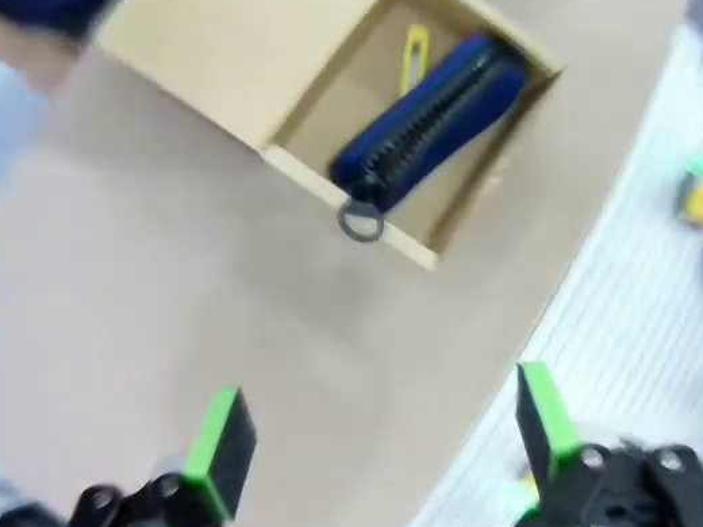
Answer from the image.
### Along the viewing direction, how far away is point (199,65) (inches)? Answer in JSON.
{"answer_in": 15}

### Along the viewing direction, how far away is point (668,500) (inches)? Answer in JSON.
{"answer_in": 3}

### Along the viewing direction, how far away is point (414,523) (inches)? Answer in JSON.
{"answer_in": 26}

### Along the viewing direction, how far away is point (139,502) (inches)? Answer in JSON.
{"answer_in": 4}

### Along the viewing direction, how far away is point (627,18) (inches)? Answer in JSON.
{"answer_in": 21}

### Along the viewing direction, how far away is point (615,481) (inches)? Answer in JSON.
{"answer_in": 3}

